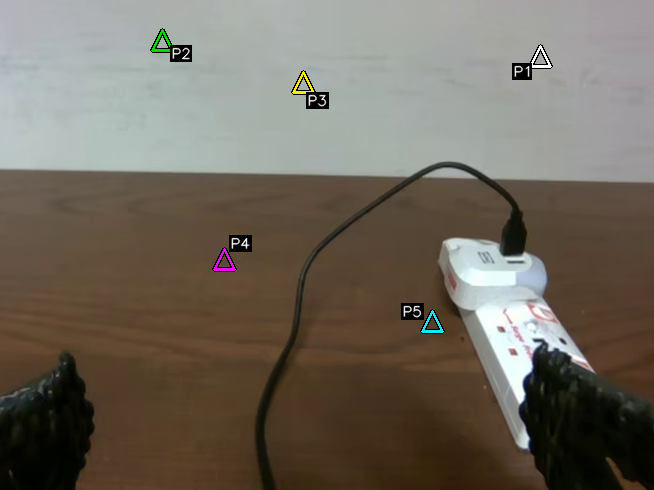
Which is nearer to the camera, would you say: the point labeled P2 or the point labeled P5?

the point labeled P5

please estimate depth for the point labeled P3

21.8 inches

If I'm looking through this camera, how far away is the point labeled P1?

21.4 inches

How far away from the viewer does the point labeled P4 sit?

17.0 inches

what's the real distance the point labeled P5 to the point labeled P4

8.0 inches

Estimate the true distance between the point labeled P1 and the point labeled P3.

11.3 inches

